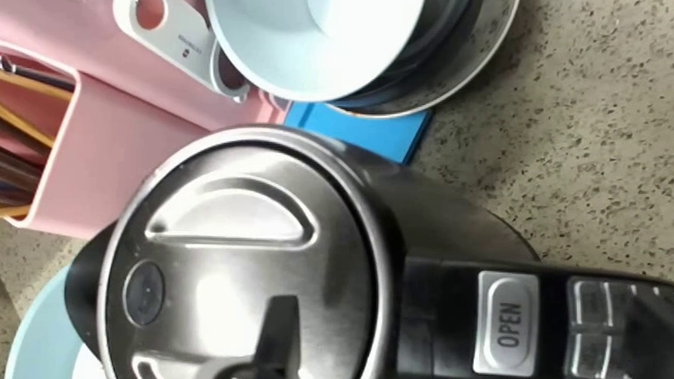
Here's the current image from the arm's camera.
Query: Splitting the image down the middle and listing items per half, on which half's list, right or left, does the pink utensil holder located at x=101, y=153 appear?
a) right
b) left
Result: b) left
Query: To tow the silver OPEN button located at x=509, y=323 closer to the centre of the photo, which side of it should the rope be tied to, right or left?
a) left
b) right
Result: a) left
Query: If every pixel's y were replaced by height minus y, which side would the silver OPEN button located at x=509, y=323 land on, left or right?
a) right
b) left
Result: a) right
